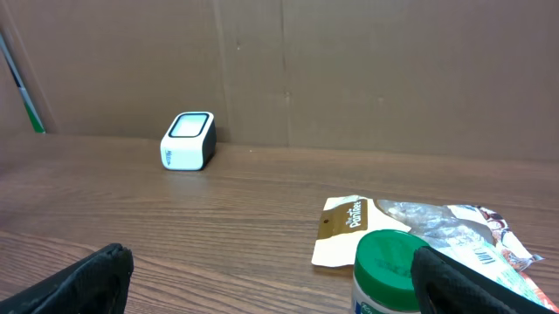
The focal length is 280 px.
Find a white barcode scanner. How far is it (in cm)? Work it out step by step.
Position in the image: (189, 139)
Endpoints: (162, 140), (216, 140)
Size in the image = 216 - 162 = 54 px
True size ≈ 11.2 cm
Distance from the camera = focal length × true size / size in the image = 280 × 11.2 / 54 = 58.1 cm
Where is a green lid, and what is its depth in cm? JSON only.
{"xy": [387, 247], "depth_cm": 23.5}
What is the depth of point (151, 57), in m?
0.67
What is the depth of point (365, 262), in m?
0.22
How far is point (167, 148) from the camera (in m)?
0.56
